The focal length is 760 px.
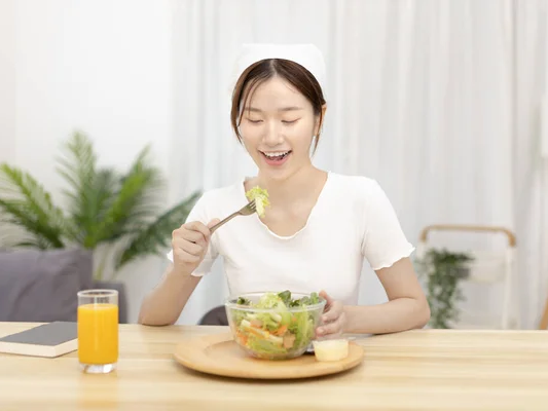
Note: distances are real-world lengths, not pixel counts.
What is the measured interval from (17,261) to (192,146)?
53.2 inches

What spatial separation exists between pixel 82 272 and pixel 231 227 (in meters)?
1.59

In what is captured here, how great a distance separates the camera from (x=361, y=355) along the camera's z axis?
1367 mm

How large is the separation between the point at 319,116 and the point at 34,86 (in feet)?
9.60

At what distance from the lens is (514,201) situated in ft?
13.7

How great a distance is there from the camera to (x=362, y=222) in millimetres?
1916

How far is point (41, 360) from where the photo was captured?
1.42 m

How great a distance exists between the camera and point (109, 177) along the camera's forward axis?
4.16 metres

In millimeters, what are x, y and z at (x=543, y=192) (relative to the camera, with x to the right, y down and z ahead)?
(1477, -71, 4161)

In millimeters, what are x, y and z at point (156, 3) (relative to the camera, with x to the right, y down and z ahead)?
(-661, -1139, 4277)

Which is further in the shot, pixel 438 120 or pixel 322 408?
pixel 438 120

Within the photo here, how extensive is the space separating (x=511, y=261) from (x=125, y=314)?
6.39 ft

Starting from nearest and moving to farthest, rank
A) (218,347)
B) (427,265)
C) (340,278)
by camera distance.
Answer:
(218,347) < (340,278) < (427,265)

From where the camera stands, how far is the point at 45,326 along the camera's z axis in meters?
1.63

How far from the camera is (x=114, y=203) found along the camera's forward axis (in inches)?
154

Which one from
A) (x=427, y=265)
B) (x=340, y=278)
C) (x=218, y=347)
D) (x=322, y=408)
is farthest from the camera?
(x=427, y=265)

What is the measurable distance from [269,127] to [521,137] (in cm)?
282

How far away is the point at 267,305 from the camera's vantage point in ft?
4.38

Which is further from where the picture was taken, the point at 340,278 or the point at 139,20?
the point at 139,20

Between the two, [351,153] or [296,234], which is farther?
[351,153]

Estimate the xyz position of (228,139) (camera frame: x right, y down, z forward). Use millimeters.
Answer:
(-252, -369, 4222)

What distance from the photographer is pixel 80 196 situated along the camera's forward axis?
4042 millimetres

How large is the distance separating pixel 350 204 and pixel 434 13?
2.56 meters
